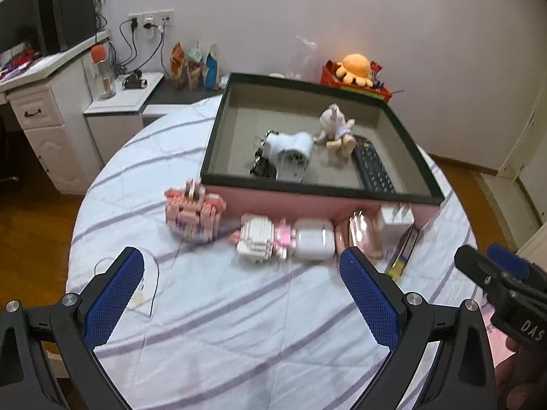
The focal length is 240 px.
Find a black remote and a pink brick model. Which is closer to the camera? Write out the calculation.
Black remote: pixel (374, 176), depth ≈ 27.2 cm
Pink brick model: pixel (194, 211), depth ≈ 20.1 cm
Depths: 20.1 < 27.2
Closer: pink brick model
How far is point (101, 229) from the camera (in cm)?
21.7
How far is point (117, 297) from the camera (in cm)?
7.8
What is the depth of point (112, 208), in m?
0.237
